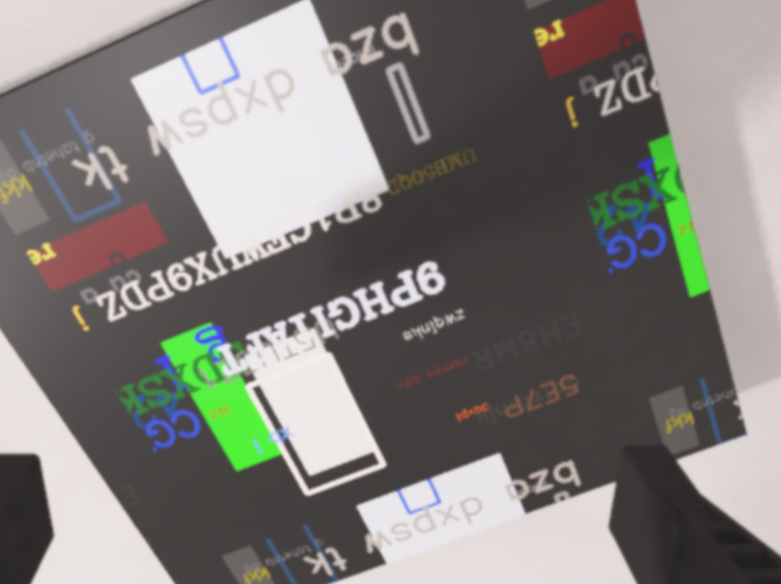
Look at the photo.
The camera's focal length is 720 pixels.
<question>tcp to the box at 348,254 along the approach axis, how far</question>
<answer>Close to 5.7 cm.</answer>
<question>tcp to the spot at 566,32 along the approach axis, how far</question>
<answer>Close to 5.8 cm.</answer>
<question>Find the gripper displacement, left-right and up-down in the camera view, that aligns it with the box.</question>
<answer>0.4 cm right and 2.4 cm up, roughly.</answer>
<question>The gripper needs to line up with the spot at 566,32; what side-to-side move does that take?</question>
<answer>My estimate is 5.2 cm right.</answer>
